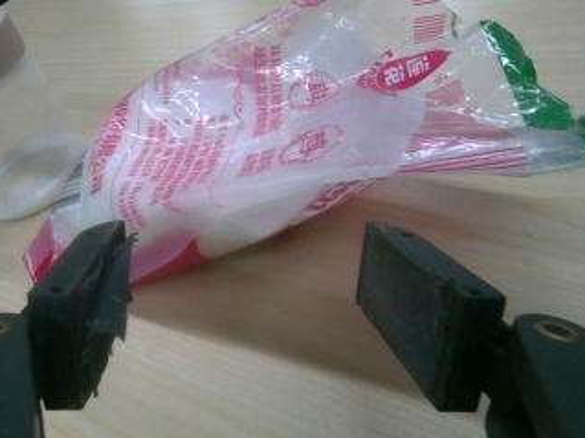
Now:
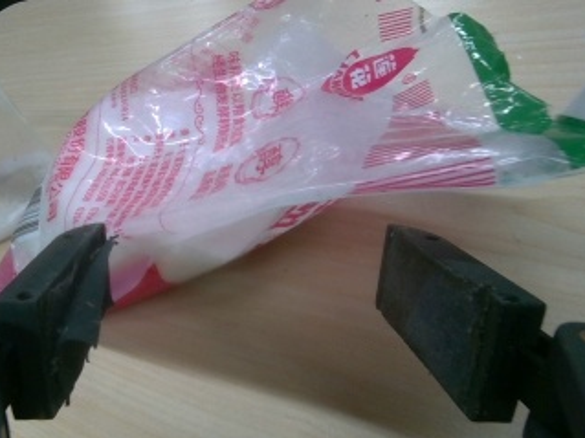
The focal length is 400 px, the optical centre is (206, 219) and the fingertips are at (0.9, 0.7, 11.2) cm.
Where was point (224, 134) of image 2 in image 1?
[263, 121]
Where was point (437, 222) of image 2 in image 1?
[453, 215]
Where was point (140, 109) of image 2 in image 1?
[181, 94]
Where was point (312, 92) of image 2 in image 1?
[348, 87]
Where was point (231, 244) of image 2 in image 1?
[270, 221]
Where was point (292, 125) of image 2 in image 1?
[329, 115]
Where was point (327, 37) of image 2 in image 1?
[363, 37]
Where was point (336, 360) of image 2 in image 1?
[355, 334]
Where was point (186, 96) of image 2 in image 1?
[226, 84]
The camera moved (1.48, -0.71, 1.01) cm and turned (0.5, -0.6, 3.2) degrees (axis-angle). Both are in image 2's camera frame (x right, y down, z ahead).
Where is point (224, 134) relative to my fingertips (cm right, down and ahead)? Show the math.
Same point in image 1: (263, 121)
Lens distortion: small
With the camera's turn undone = (263, 121) rotated by (-0.5, 0.6, -3.2) degrees = (262, 121)
Shift in x = 262 - 224 = 38 px
Pixels from centre = 262 - 206 = 56 px
Depth = (focal length * move right - pixels from centre * move ahead) / shift = (400 * 1.48 - 56 * 1.01) / 38 = (592 - 56.56) / 38 = 535.44 / 38 = 14.1 cm
Right of the camera = (x - centre x) * depth / focal length = (224 - 206) * 14.1 / 400 = 0.6 cm
Down from the camera = (y - centre y) * depth / focal length = (134 - 219) * 14.1 / 400 = -3.0 cm
Offset = (right, down, depth) - fingertips = (0.6, -3.0, 14.1) - (0.9, 0.7, 11.2) = (-0.3, -3.7, 2.9) cm
Between the fingers? no
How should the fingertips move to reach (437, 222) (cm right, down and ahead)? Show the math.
Same point in image 1: (453, 215)
Lens distortion: small
With the camera's turn undone = (453, 215) rotated by (-0.5, 0.6, -3.2) degrees = (458, 204)
Shift in x = 458 - 437 = 21 px
Pixels from centre = 458 - 206 = 252 px
Depth = (focal length * move right - pixels from centre * move ahead) / shift = (400 * 1.48 - 252 * 1.01) / 21 = (592 - 254.52) / 21 = 337.48 / 21 = 16.1 cm
Right of the camera = (x - centre x) * depth / focal length = (437 - 206) * 16.1 / 400 = 9.3 cm
Down from the camera = (y - centre y) * depth / focal length = (222 - 219) * 16.1 / 400 = 0.1 cm
Offset = (right, down, depth) - fingertips = (9.3, 0.1, 16.1) - (0.9, 0.7, 11.2) = (8.4, -0.6, 4.9) cm
Between the fingers? no
